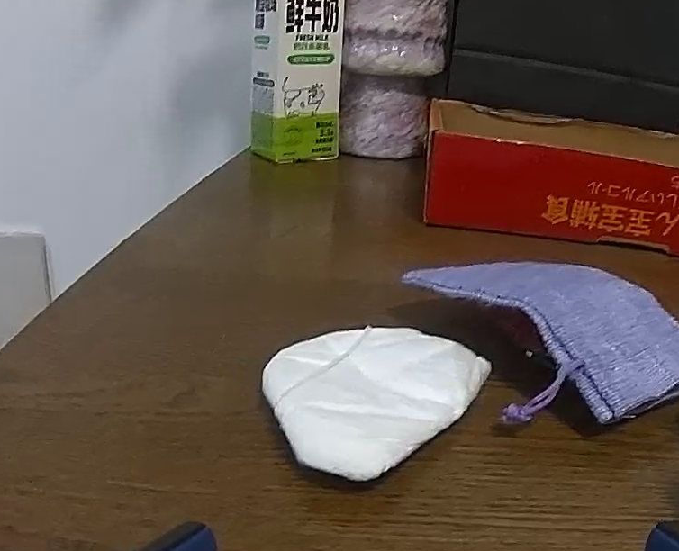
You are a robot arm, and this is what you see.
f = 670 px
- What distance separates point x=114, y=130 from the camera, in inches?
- Point x=114, y=130 is at a depth of 34.7 in.
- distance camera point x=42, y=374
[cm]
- The distance from the camera to point x=42, y=374 is 28.9 cm.
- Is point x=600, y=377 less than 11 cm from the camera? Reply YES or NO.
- NO
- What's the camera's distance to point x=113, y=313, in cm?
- From the lens, point x=113, y=313 is about 34.8 cm away.
